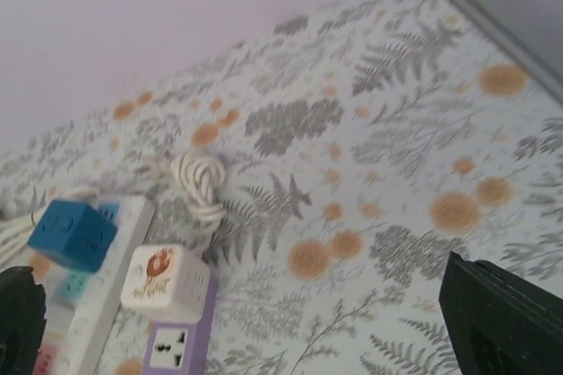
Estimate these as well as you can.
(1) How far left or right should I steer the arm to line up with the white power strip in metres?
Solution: 0.183 to the left
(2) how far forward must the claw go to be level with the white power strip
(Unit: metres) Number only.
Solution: 0.278
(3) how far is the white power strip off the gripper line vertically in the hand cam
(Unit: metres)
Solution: 0.289 down
